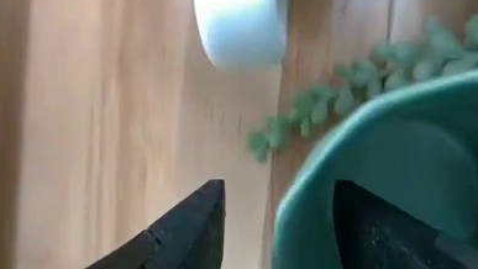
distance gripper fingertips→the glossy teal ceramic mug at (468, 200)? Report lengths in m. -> 0.090
